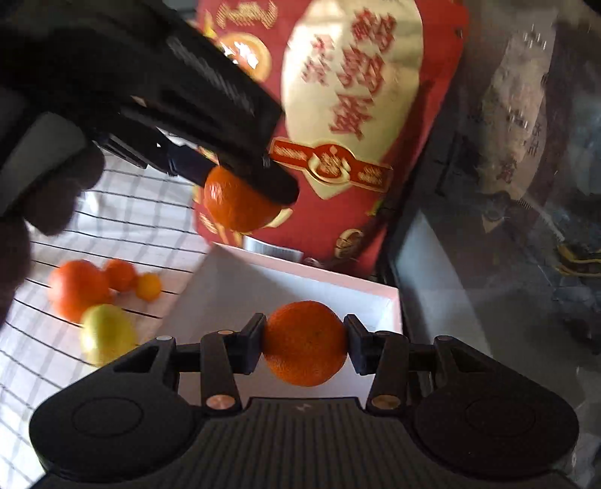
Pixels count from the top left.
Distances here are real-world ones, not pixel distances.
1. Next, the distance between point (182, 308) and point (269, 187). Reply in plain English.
The straight-line distance between point (182, 308) and point (269, 187) is 153 millimeters.
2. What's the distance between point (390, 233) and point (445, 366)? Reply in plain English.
The estimated distance from point (445, 366) to point (390, 233) is 272 millimeters.
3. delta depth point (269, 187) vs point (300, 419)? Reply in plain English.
The depth offset of point (269, 187) relative to point (300, 419) is 89 millimeters.
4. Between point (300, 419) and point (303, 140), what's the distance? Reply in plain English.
Point (300, 419) and point (303, 140) sit about 242 millimeters from each other.
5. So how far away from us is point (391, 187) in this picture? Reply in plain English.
Seen from the camera, point (391, 187) lies at a depth of 265 millimeters.
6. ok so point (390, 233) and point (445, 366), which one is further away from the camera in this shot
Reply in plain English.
Out of point (390, 233) and point (445, 366), the one further from the camera is point (390, 233).
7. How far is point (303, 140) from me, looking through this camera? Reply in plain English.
The camera sees point (303, 140) at a depth of 249 millimeters.
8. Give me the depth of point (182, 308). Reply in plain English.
From the lens, point (182, 308) is about 231 millimeters away.
